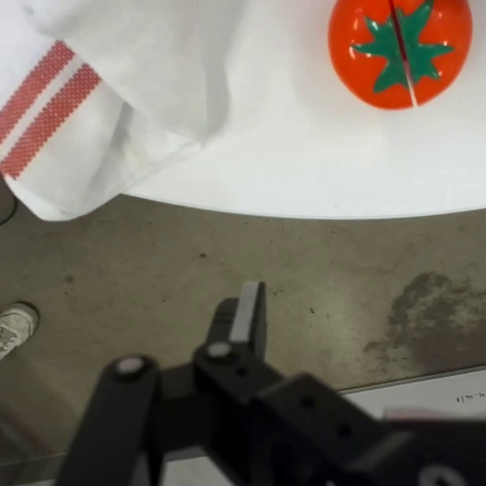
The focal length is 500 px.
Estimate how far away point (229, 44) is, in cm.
23.9
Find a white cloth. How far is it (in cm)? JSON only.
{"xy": [61, 79], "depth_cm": 21.5}
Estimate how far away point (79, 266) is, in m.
1.278
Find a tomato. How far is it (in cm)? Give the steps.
Location: (400, 39)
Endpoints: (330, 54), (466, 54)
Size in pixels = 466 − 330 = 136 px
Actual size ≈ 5.5 cm
Distance from the camera = focal length × actual size / size in pixels = 500 × 5.5 / 136 = 20.2 cm
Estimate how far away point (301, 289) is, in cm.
132.3
